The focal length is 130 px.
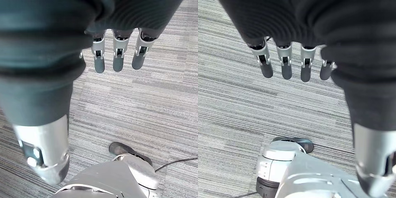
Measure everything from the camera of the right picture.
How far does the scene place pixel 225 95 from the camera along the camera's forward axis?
56.9 cm

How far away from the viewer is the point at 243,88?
1.914ft

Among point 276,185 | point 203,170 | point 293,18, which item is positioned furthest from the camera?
point 203,170

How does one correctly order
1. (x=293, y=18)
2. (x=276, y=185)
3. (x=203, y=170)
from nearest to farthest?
(x=293, y=18), (x=276, y=185), (x=203, y=170)

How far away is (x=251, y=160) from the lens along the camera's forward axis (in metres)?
0.54

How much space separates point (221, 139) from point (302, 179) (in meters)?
0.52

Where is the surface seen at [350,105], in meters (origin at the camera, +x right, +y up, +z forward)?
(0.026, -0.003, 0.063)

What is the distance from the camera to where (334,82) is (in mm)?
65

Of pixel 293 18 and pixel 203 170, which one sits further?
pixel 203 170

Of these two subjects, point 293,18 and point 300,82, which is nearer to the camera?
point 293,18

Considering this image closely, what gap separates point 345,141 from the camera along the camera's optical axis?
57.4cm

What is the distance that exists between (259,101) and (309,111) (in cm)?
23.4

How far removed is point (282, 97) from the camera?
59.2 centimetres

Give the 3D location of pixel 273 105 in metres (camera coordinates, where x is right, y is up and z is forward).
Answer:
(-0.108, -0.029, 0.581)

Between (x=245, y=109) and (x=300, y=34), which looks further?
(x=245, y=109)

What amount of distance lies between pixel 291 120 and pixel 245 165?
0.918 feet

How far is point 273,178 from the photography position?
0.23 m

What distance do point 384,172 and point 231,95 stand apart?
611 millimetres

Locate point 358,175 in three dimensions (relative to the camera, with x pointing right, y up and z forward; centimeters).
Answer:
(3.7, -4.6, 7.7)

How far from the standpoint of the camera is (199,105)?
0.55 metres

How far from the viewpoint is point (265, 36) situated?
0.09 metres

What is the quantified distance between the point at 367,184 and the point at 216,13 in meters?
0.84

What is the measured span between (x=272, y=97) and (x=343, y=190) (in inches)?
19.91
